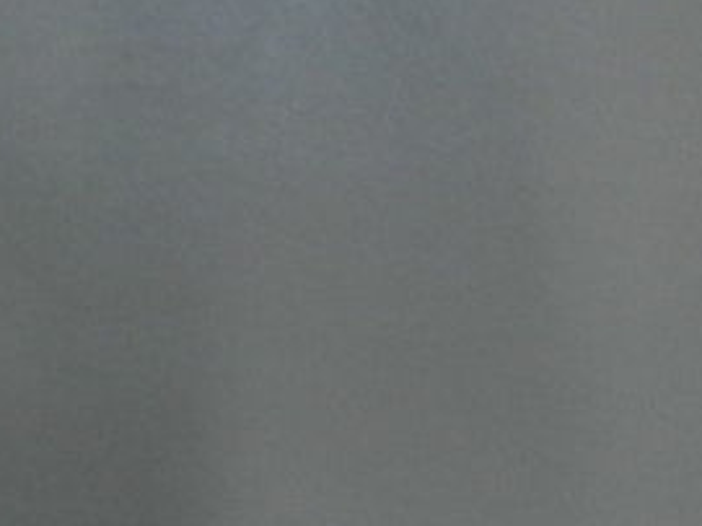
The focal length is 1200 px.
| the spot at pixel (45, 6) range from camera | 0.371 m. |
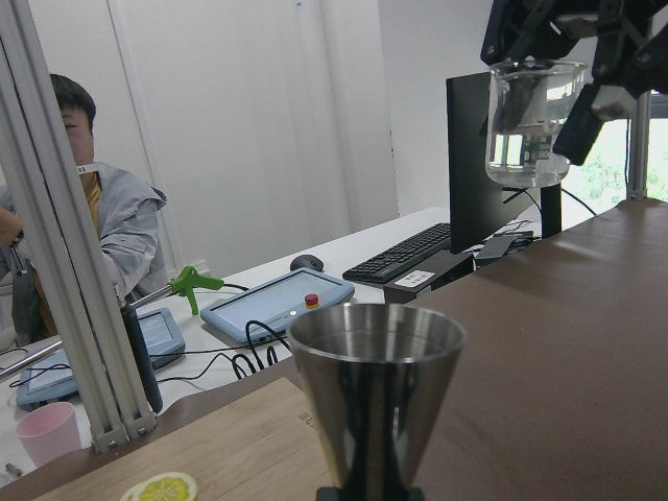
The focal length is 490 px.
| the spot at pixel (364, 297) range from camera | 1.100 m. |
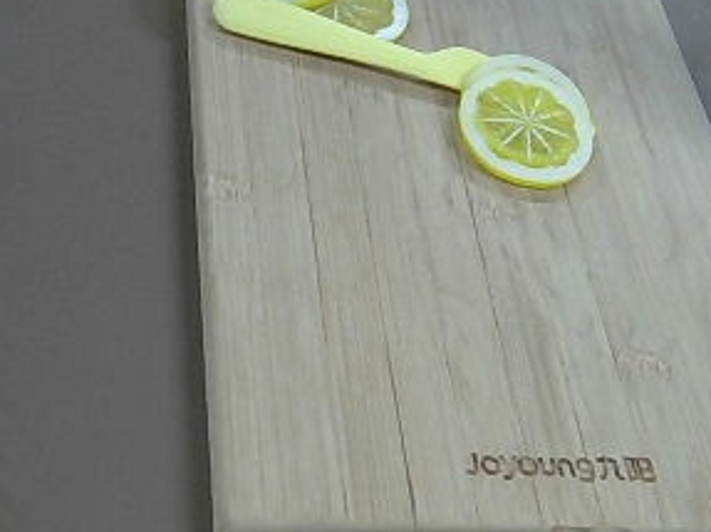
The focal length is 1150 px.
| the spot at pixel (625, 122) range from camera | 0.527 m. |
